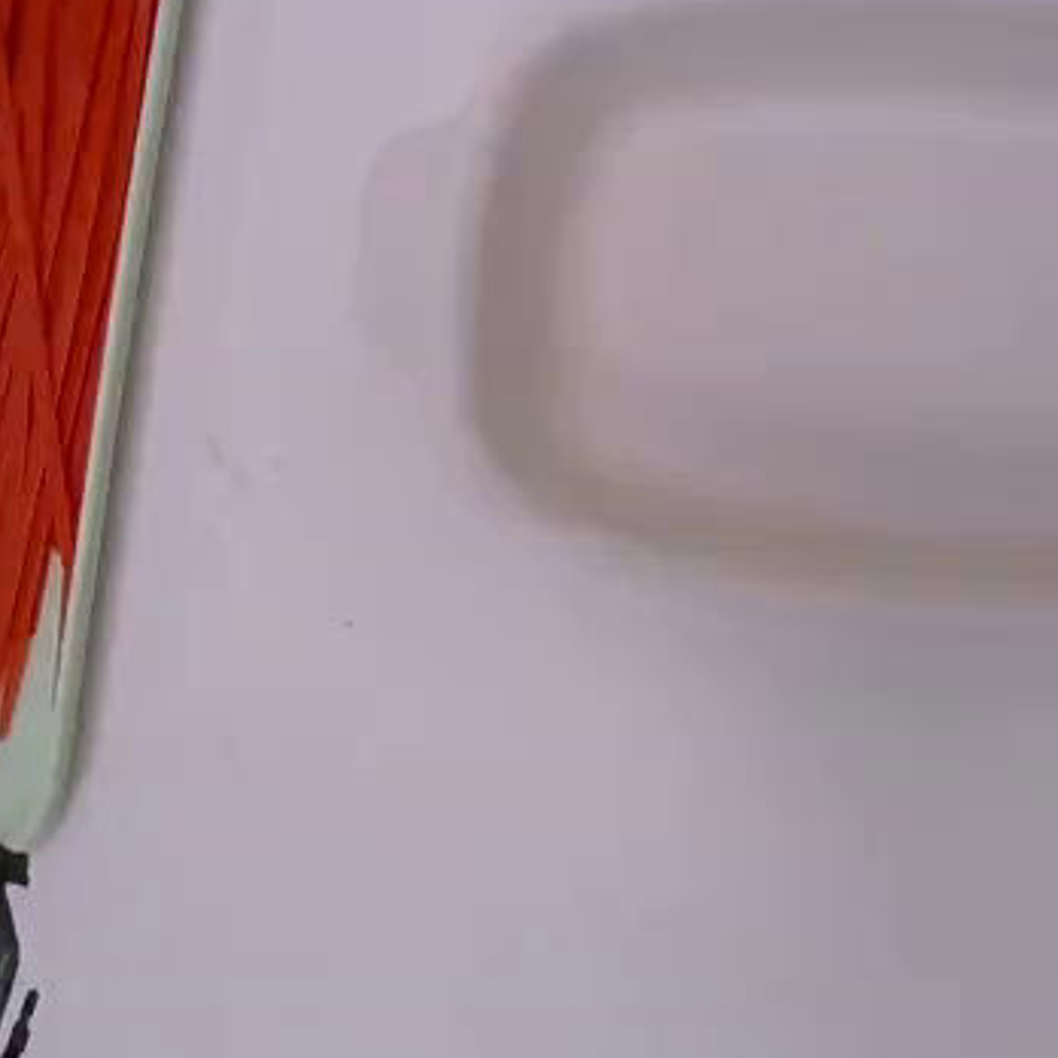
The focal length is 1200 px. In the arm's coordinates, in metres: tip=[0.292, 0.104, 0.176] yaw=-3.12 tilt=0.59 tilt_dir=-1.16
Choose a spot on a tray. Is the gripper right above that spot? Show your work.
Tray: at (19, 749)
Spot straight below the gripper: (795, 669)
Error right in the image ≈ -0.227 m
Error up in the image ≈ -0.027 m
Image right, in the arm's axes = (cos(yaw), sin(yaw)) = (cos(-3.12), sin(-3.12)) = (-1.000, -0.022)
Image up, in the arm's axes = (-sin(yaw), cos(yaw)) = (0.022, -1.000)
Move = error right · image right + error up · image up = -0.227 · (-1.000, -0.022) + (-0.027) · (0.022, -1.000) = (0.226, 0.032) m
Goal = tip + move = (0.292, 0.104) + (0.226, 0.032) = (0.518, 0.136) m
Distance to move = √(0.226² + 0.032²) = 0.228 m
Lined up (within 0.02 m)? 0.228 ≥ 0.02, so no
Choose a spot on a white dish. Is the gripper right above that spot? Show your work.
White dish: at (892, 275)
Spot straight below the gripper: (795, 669)
Error right in the image ≈ 0.026 m
Error up in the image ≈ 0.097 m
Image right, in the arm's axes = (cos(yaw), sin(yaw)) = (cos(-3.12), sin(-3.12)) = (-1.000, -0.022)
Image up, in the arm's axes = (-sin(yaw), cos(yaw)) = (0.022, -1.000)
Move = error right · image right + error up · image up = 0.026 · (-1.000, -0.022) + 0.097 · (0.022, -1.000) = (-0.024, -0.098) m
Goal = tip + move = (0.292, 0.104) + (-0.024, -0.098) = (0.268, 0.006) m
Distance to move = √((-0.024)² + (-0.098)²) = 0.101 m
Lined up (within 0.02 m)? 0.101 ≥ 0.02, so no
